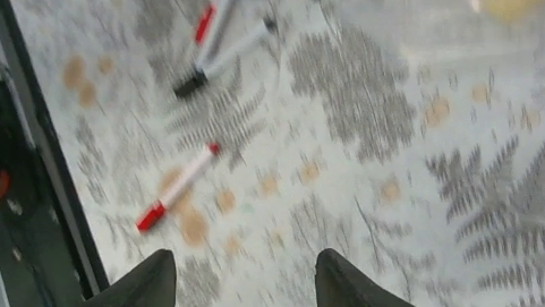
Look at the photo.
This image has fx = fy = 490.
The gap between the jaw tips and the red marker at pixel x=190, y=173 is about 27 centimeters.
